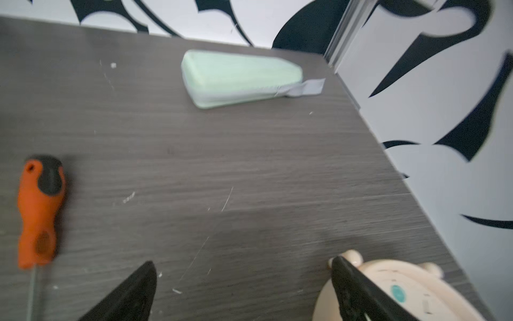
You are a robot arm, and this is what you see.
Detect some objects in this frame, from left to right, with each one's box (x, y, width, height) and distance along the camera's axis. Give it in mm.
light green case: [181, 50, 141, 59]; 220 mm
beige bear-shaped clock: [313, 250, 172, 71]; 133 mm

